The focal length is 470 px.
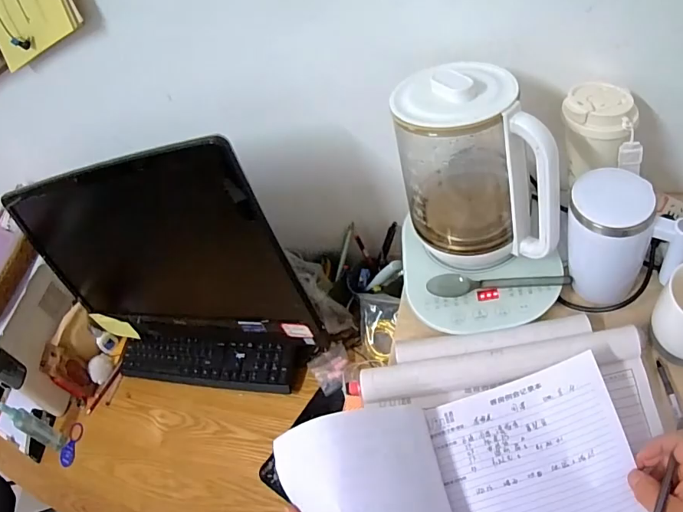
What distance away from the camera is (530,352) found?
0.435 meters

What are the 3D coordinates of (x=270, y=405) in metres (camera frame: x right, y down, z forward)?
(-0.124, 0.246, 0.755)

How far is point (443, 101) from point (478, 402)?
11.34 inches

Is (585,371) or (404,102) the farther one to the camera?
(404,102)

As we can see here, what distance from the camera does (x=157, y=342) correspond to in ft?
2.941

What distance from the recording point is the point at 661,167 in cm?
49.6

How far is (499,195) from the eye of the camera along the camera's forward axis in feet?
1.636

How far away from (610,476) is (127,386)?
877 mm

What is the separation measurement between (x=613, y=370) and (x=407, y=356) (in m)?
0.214

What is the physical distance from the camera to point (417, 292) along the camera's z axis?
0.532 m

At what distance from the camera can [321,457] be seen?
370mm

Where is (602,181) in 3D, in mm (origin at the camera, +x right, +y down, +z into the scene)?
(250, -75, 403)

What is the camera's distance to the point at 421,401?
451mm

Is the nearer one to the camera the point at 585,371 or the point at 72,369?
the point at 585,371

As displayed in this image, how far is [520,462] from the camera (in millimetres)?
367

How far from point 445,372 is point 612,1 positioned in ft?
1.416

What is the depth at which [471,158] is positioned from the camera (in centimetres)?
48.6

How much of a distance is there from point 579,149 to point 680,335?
23.0cm

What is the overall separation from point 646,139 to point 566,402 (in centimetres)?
35.1

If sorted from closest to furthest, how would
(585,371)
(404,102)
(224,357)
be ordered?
(585,371) → (404,102) → (224,357)

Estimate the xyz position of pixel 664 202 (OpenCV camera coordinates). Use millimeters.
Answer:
(407, -73, 496)

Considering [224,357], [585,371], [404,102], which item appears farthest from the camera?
[224,357]
